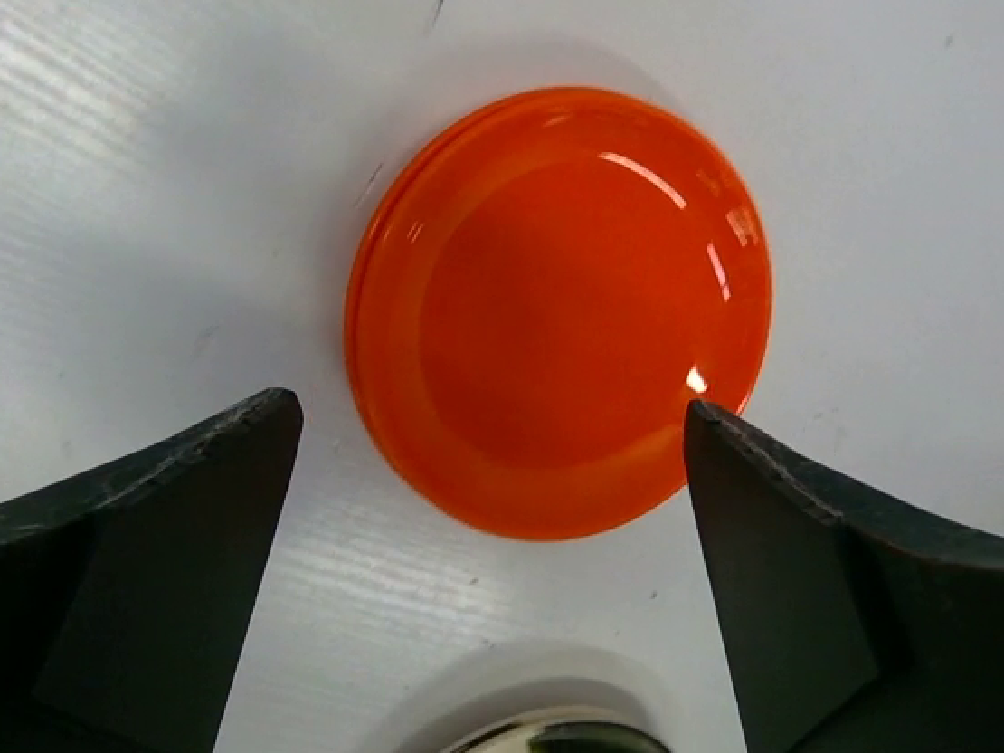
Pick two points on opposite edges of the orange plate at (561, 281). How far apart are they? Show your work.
Real size ≈ 15.3 cm
Edges: (420, 489), (694, 129)
Size in the image = √((694 - 420)² + (489 - 129)²) = 452 px
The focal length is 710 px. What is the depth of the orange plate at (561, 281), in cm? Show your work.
Depth = focal length × real size / size in the image = 710 × 15.3 / 452 = 24.0 cm
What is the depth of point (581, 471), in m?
0.27
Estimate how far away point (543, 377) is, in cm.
25.4
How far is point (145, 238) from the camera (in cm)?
19.9
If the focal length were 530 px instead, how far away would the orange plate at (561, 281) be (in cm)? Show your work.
Depth = focal length × real size / size in the image = 530 × 15.3 / 452 = 17.9 cm
